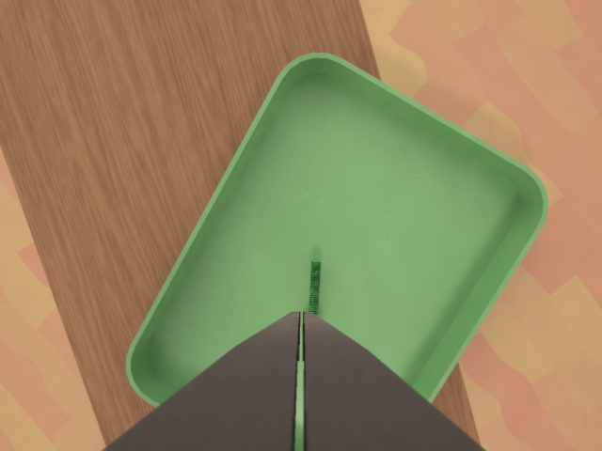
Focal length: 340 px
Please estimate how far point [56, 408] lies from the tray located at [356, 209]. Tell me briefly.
Somewhere around 29.8 cm.
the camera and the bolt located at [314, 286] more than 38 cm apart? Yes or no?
no
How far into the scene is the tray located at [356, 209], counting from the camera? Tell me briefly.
26.2 cm, roughly.
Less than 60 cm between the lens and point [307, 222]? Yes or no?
yes
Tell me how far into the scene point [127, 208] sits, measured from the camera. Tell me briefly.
It's 26.9 cm away.
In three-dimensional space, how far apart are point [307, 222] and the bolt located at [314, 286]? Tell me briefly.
Somewhere around 5.0 cm.
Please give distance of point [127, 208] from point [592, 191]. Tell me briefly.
Somewhere around 36.3 cm.
